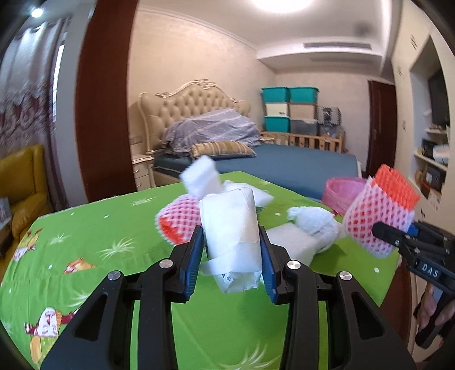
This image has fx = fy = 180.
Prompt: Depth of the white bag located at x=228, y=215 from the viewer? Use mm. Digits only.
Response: 119

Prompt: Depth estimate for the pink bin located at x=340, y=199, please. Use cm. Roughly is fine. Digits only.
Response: 35

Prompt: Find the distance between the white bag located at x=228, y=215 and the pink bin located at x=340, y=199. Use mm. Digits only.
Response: 347

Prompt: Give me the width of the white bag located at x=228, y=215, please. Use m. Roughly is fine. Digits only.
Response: 0.03

